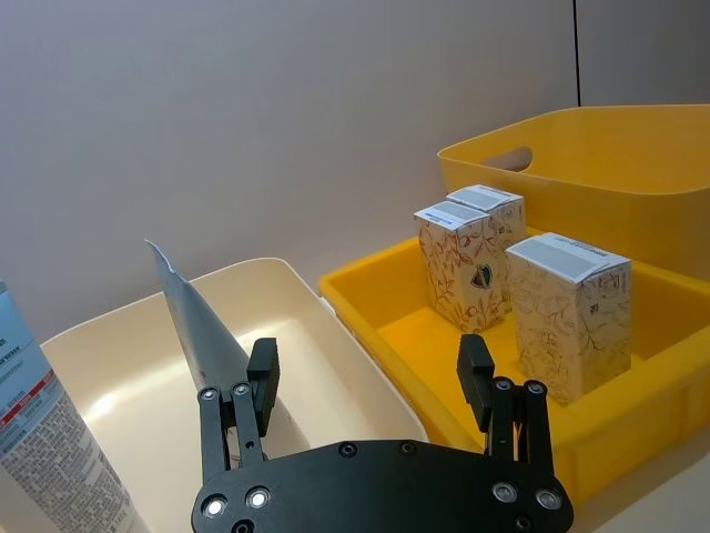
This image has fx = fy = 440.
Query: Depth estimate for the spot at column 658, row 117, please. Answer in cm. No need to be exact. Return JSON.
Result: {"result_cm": 44}
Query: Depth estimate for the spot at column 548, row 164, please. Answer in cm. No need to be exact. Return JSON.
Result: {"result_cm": 55}
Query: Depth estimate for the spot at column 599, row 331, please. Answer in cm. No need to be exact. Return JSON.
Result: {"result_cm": 24}
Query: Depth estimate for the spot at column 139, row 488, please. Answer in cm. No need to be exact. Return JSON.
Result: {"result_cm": 32}
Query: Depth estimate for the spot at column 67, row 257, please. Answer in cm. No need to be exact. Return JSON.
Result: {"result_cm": 41}
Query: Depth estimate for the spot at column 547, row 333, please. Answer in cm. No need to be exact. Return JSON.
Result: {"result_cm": 26}
